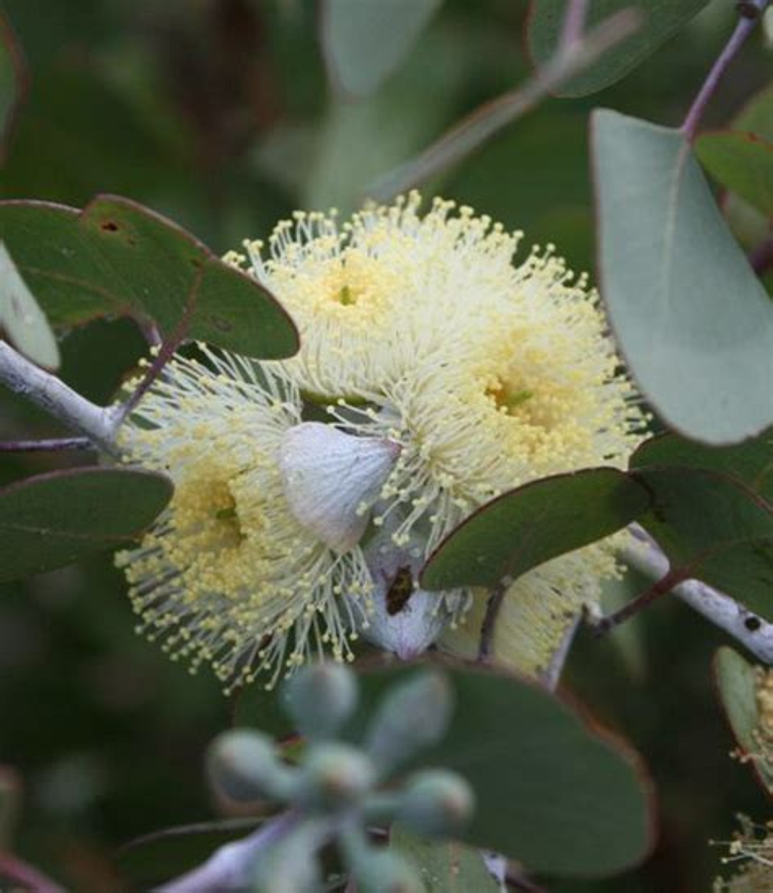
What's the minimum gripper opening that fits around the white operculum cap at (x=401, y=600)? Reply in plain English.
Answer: Somewhere near 0.013m.
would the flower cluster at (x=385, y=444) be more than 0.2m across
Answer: no
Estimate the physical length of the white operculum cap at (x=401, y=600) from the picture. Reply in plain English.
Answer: close to 0.020m
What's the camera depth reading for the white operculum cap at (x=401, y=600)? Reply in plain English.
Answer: 0.393m or so.
